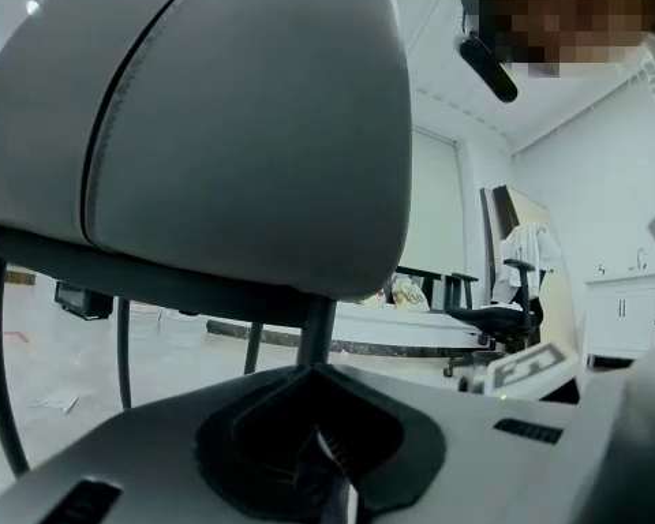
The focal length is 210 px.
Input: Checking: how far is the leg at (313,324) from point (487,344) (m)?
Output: ~1.79 m.
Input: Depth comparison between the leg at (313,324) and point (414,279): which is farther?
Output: Point (414,279).
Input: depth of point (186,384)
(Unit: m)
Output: ~0.61 m.
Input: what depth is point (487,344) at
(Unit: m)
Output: ~1.32 m.
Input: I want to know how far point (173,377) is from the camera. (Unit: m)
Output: ~0.63 m.
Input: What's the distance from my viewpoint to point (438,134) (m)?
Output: ~2.36 m.
